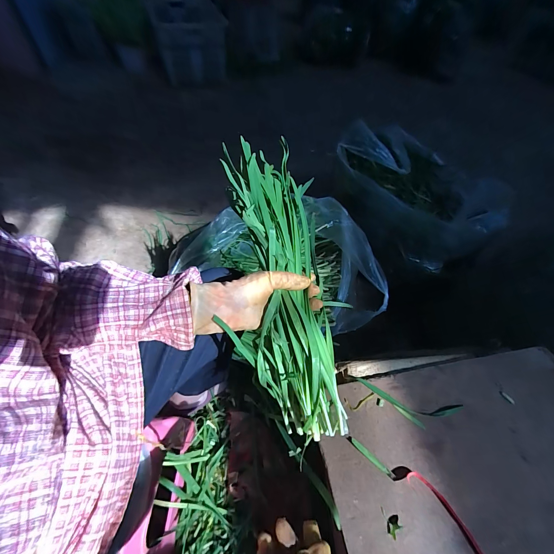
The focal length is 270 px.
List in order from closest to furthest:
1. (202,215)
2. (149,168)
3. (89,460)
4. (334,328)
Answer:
(89,460), (334,328), (202,215), (149,168)

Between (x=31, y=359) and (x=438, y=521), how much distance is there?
19.58 inches

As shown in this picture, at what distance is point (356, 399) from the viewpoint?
1.444 feet

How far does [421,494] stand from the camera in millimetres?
370

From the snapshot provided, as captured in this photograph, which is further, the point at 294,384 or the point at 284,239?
the point at 284,239

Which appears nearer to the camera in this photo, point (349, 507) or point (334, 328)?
point (349, 507)

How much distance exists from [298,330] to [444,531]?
31.6 cm

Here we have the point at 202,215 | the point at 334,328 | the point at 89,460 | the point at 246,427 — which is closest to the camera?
the point at 89,460

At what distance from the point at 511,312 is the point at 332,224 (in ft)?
1.488

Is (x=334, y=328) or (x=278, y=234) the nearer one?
(x=278, y=234)

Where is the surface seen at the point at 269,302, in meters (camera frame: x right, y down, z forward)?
(-0.010, 0.034, 0.369)

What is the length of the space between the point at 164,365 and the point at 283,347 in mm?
205

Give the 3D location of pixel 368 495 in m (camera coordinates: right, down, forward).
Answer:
(0.123, 0.294, 0.368)

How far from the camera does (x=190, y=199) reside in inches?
46.38

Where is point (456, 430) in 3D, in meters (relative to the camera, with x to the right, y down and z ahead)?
(0.274, 0.235, 0.419)

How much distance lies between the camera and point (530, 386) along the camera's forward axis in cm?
46.3

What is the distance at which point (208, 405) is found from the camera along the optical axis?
2.337 feet

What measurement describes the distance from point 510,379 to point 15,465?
0.651 m

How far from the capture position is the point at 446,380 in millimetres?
468

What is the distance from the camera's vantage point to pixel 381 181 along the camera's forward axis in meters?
0.858

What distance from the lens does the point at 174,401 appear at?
63.7cm

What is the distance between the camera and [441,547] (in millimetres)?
340

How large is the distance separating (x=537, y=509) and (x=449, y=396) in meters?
0.157
